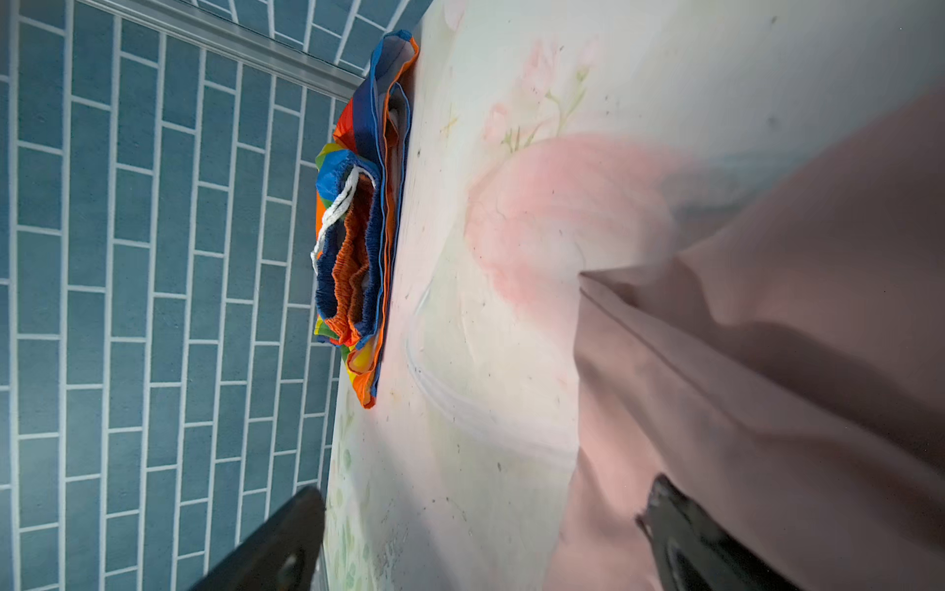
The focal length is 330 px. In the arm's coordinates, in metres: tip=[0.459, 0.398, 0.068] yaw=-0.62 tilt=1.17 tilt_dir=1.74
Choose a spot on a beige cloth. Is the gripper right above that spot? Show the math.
Beige cloth: pixel (763, 366)
Going straight down, the gripper lands at: (590, 476)
Offset right in the image ≈ 0.056 m
Offset up in the image ≈ 0.032 m
Image right, in the arm's axes = (cos(yaw), sin(yaw)) = (cos(-0.62), sin(-0.62)) = (0.814, -0.581)
Image up, in the arm's axes = (-sin(yaw), cos(yaw)) = (0.581, 0.814)
Move = offset right × image right + offset up × image up = 0.056 × (0.814, -0.581) + 0.032 × (0.581, 0.814) = (0.064, -0.006) m
Goal = tip + move = (0.459, 0.398) + (0.064, -0.006) = (0.523, 0.392) m
Distance to move = √(0.064² + (-0.006)²) = 0.064 m
Lined up (within 0.02 m)? 0.064 ≥ 0.02, so no
